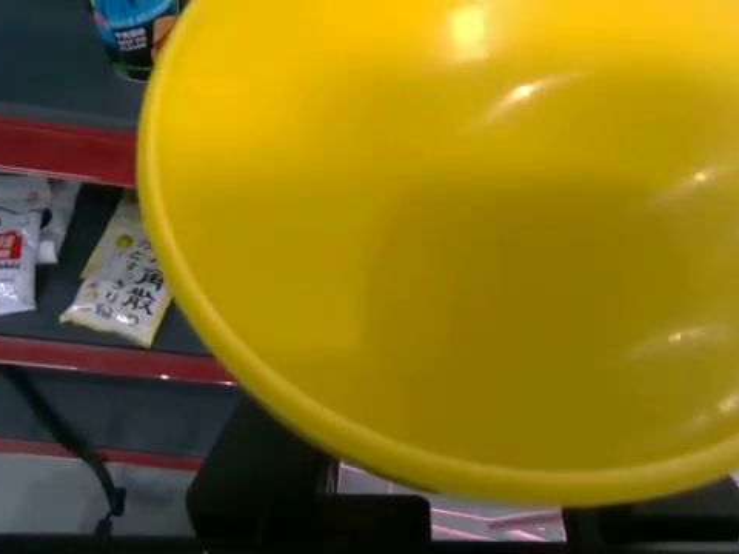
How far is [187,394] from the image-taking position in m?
1.07

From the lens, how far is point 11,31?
0.41m

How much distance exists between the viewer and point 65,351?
720 mm

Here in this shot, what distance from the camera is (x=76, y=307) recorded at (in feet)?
2.35

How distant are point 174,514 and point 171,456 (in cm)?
12.6

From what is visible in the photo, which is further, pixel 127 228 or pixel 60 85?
pixel 127 228

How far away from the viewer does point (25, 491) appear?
104.9 cm

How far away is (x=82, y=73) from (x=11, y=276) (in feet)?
1.55

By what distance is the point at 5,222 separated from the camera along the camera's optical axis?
747 mm

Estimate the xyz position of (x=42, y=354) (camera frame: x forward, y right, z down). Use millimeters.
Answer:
(725, -458, 109)

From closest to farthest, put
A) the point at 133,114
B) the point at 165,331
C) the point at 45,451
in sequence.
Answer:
the point at 133,114
the point at 165,331
the point at 45,451

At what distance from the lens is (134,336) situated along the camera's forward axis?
709 millimetres

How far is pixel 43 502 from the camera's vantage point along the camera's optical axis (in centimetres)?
104.1

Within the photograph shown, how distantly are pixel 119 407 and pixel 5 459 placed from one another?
0.26 metres

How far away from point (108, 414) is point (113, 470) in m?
0.12

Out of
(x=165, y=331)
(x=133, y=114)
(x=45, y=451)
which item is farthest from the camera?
(x=45, y=451)

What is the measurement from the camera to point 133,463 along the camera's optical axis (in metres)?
1.04

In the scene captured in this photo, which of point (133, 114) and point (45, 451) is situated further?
point (45, 451)

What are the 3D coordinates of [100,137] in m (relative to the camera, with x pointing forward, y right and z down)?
(0.357, -0.186, -0.097)

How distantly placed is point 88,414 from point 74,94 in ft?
2.86

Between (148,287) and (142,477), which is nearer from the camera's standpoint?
(148,287)

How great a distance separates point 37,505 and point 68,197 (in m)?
0.65

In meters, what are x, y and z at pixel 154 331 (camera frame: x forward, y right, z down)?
(0.717, -0.299, 0.077)
